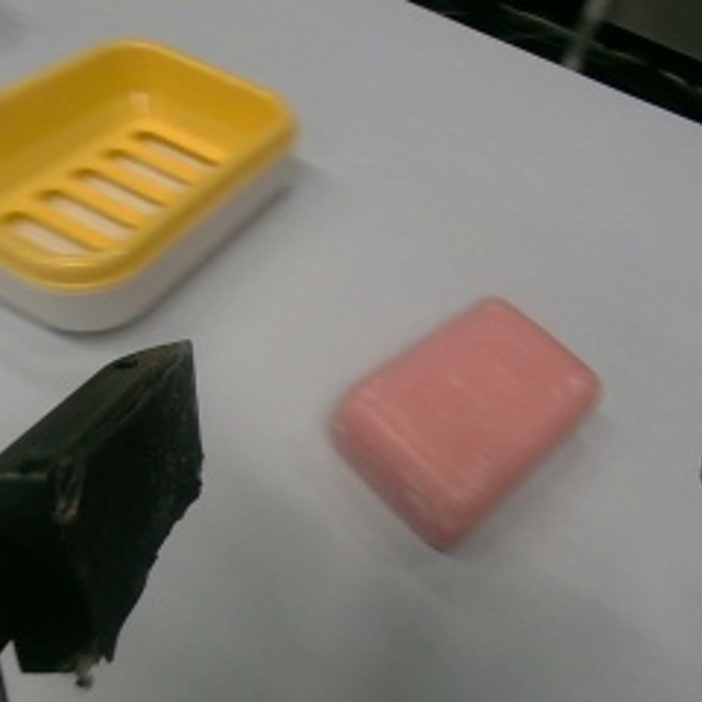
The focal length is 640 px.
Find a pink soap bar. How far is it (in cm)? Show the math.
Position in the image: (460, 416)
Edges: (404, 351), (526, 473)
Size in the image = sqrt((526 - 404)**2 + (473 - 351)**2) = 173 px
Physical size ~ 5.1 cm
Depth = focal length * physical size / size in the image = 640 * 5.1 / 173 = 18.9 cm
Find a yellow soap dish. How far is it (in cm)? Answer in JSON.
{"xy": [68, 191], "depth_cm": 23.8}
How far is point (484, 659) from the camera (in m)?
0.17
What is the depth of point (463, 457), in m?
0.18
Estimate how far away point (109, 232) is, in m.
0.23
